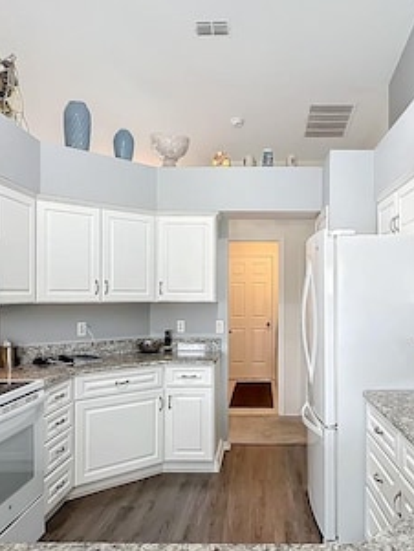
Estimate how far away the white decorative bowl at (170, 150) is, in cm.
423.4
